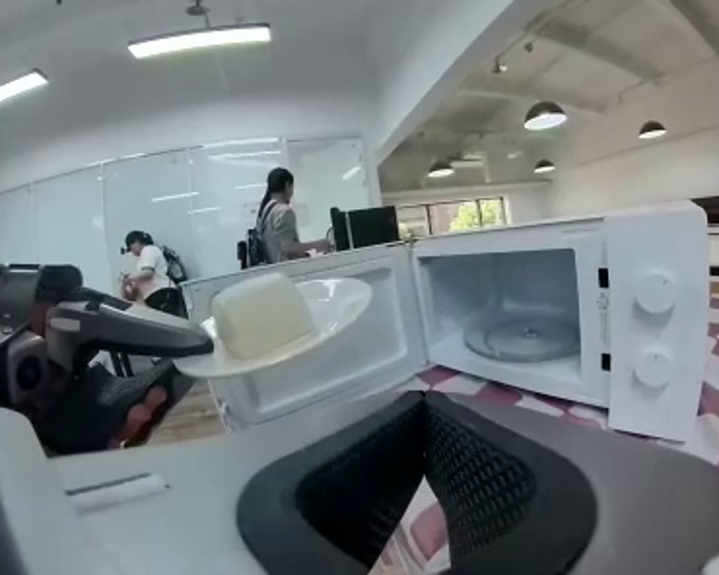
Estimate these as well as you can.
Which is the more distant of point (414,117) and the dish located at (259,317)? point (414,117)
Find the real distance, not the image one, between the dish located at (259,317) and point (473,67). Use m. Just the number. 2.22
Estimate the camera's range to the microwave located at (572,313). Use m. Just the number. 0.49
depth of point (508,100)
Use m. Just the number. 3.83
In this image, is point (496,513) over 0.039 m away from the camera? Yes.
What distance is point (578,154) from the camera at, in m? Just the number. 4.15
